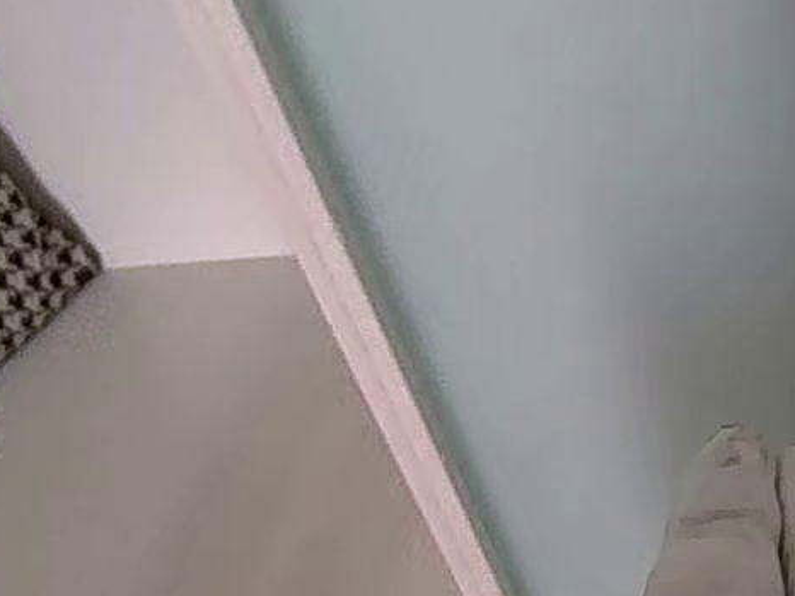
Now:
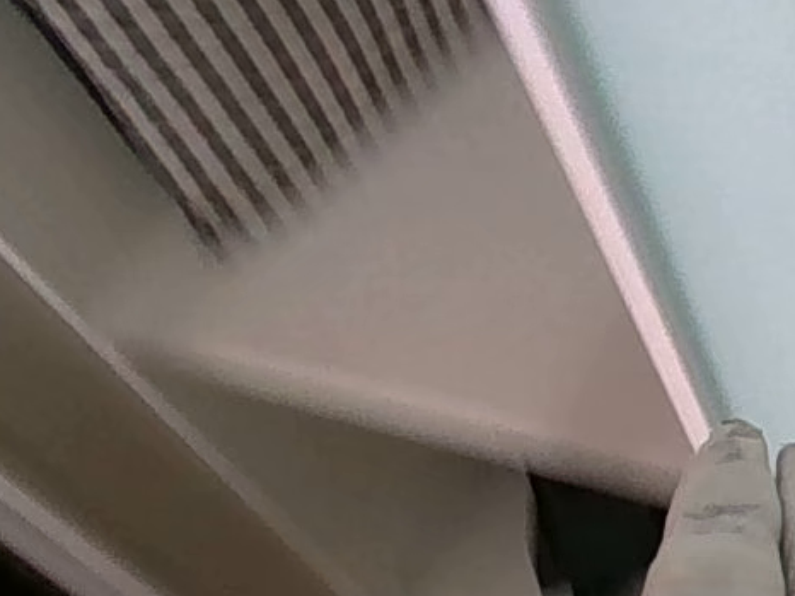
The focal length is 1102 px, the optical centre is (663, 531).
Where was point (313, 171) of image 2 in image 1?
out of view
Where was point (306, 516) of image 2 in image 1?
out of view
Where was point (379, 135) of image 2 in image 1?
out of view
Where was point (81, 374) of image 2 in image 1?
out of view
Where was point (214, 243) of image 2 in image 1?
out of view
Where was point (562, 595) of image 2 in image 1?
out of view
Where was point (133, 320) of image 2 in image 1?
out of view
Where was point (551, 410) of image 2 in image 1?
out of view
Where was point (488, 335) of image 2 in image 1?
out of view
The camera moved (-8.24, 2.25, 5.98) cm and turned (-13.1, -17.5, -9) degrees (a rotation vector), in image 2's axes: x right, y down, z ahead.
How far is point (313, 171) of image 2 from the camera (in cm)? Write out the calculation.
Match in image 1: out of view, so can't triangulate
Depth ≈ 73.8 cm
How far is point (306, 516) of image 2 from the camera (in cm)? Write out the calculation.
Match in image 1: out of view, so can't triangulate
Depth ≈ 95.0 cm
